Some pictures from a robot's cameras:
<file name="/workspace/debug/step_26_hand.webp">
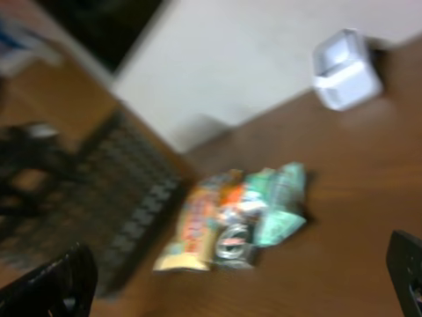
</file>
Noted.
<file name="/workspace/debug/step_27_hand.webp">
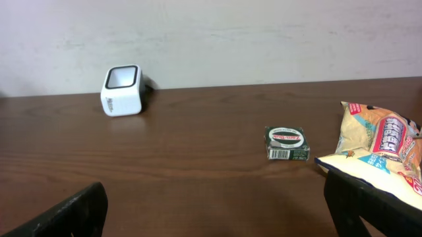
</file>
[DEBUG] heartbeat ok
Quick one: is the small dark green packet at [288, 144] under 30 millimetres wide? no
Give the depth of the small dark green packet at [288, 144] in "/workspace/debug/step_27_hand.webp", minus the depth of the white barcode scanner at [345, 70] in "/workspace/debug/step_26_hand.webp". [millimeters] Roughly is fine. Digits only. -110
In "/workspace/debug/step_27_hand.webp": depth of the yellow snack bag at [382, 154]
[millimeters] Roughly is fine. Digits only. 264
